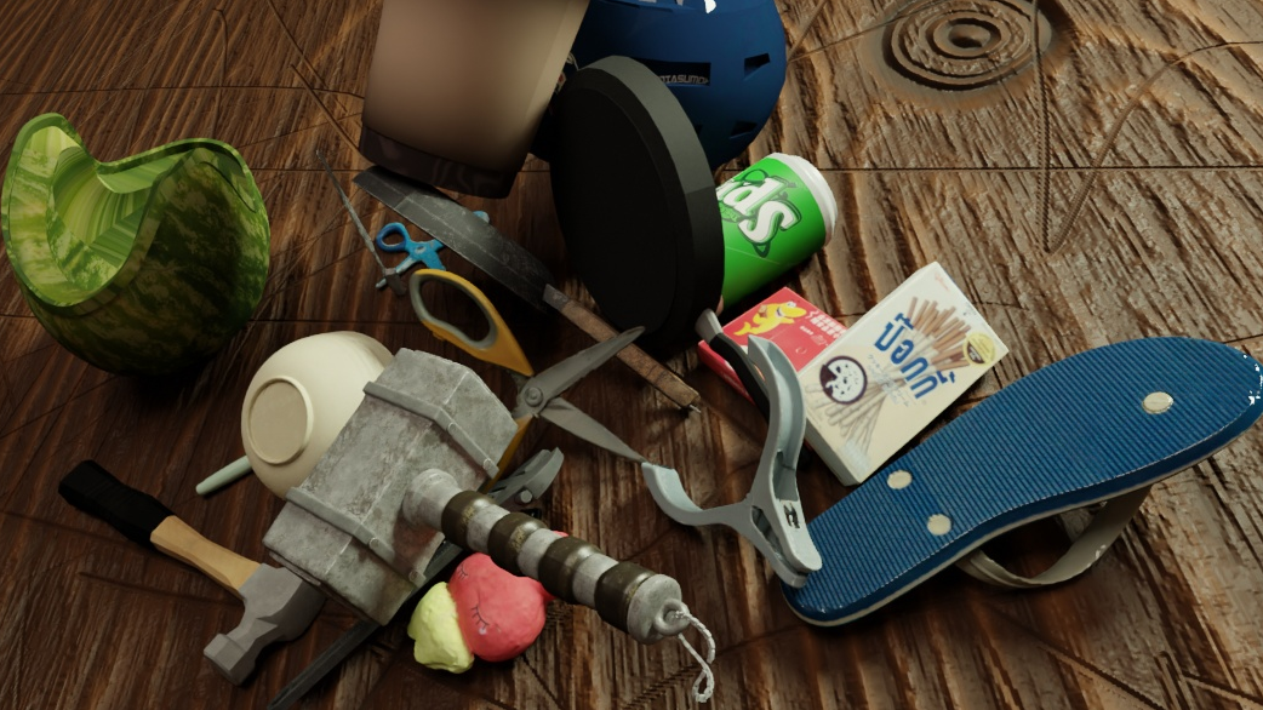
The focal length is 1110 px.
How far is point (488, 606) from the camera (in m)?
0.73
